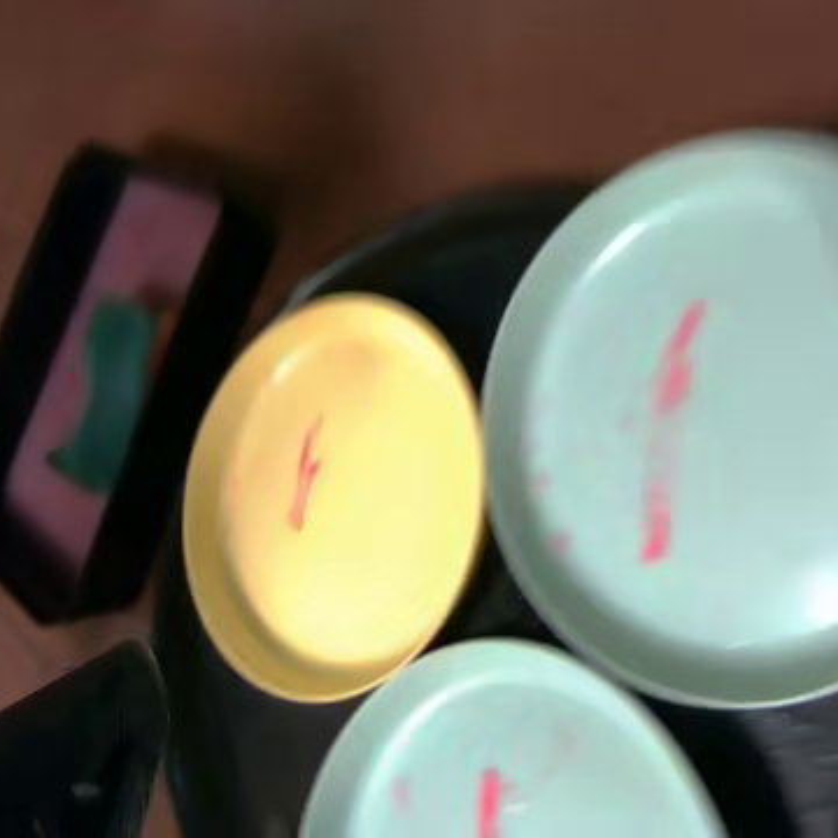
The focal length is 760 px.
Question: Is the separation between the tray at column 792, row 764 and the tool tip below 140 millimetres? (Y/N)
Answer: N

